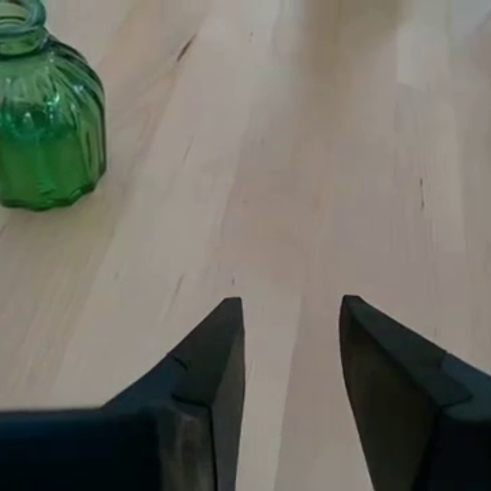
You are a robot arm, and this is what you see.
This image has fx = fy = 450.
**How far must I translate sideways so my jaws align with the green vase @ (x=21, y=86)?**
9.6 cm to the left

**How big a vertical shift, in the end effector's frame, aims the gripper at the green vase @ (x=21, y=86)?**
5.4 cm up

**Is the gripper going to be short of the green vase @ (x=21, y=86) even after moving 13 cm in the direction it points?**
no

